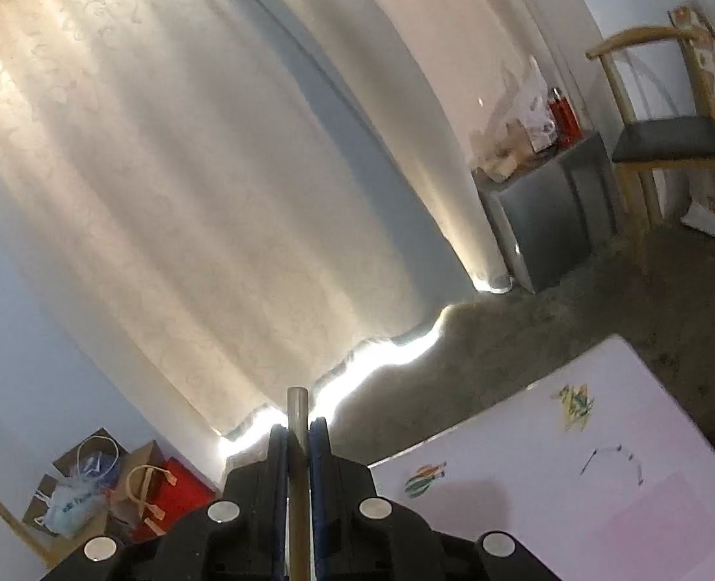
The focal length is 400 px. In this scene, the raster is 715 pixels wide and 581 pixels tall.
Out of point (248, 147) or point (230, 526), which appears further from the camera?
point (248, 147)

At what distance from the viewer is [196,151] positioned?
112.4 centimetres

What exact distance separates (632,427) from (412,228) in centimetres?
111.0

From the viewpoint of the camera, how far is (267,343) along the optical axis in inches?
54.82

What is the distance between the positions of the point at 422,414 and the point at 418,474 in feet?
2.64

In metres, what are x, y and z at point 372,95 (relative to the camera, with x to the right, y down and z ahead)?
(0.067, -0.637, 1.205)

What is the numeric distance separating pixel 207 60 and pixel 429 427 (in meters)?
1.31

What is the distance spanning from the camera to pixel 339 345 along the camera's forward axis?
1.46m

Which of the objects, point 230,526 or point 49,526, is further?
point 49,526

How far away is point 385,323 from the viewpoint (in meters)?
1.47

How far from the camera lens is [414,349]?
4.800 ft

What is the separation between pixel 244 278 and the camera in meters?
1.29

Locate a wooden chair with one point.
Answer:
(671,135)

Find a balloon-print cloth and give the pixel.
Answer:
[658, 525]

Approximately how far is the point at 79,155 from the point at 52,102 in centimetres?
23.6

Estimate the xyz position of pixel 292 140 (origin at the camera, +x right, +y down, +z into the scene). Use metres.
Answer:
(-0.189, -0.473, 1.186)

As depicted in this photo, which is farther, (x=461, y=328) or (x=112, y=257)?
(x=461, y=328)

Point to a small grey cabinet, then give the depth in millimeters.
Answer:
(553,219), 1241 millimeters

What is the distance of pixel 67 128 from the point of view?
986 millimetres

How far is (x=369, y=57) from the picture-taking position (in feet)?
3.83
